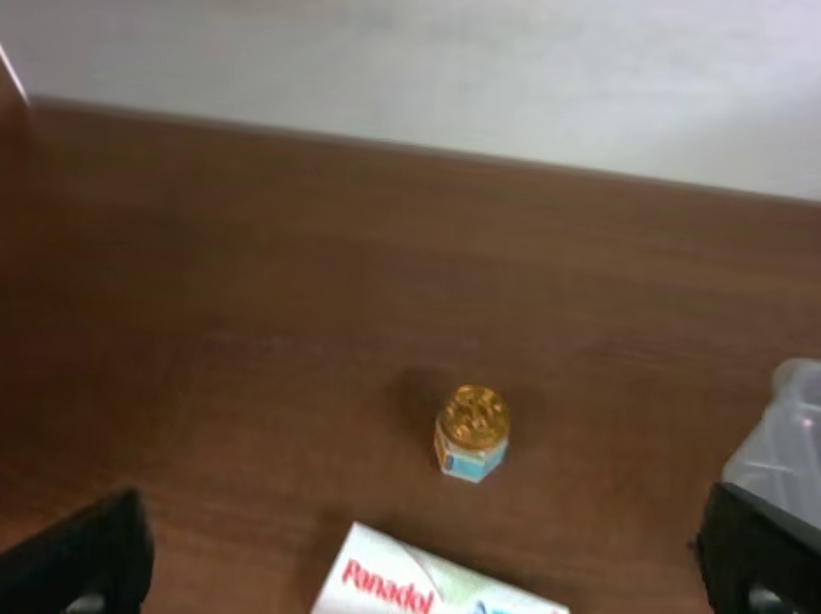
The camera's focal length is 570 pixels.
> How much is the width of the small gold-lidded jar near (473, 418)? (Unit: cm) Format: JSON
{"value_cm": 4.1}
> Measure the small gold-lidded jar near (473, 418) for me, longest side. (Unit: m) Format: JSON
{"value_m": 0.057}
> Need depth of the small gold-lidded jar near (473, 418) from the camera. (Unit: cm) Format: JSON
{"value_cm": 33.1}
